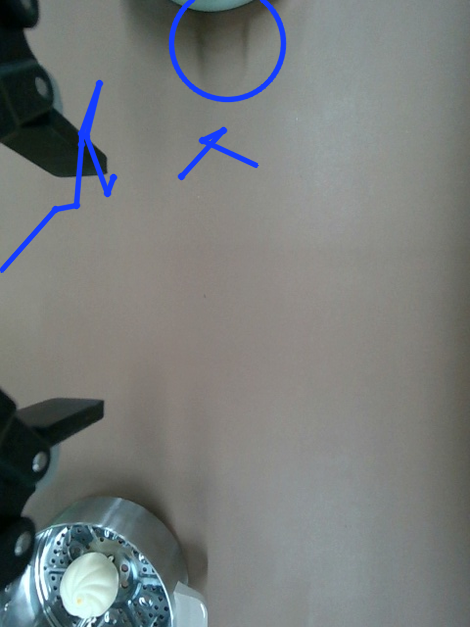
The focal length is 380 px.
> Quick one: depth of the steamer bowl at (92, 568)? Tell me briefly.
About 526mm from the camera.
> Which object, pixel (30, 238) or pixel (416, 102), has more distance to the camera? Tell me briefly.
It would be pixel (30, 238).
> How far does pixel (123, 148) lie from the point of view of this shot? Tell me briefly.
It's 556mm away.
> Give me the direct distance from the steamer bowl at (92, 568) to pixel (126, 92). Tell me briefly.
I'd say 687mm.
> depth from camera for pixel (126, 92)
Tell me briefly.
That's 557mm.
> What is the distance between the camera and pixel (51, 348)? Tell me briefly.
Estimated at 568mm.
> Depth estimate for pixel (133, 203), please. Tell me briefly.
Close to 553mm.
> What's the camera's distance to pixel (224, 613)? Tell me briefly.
Looks like 526mm.
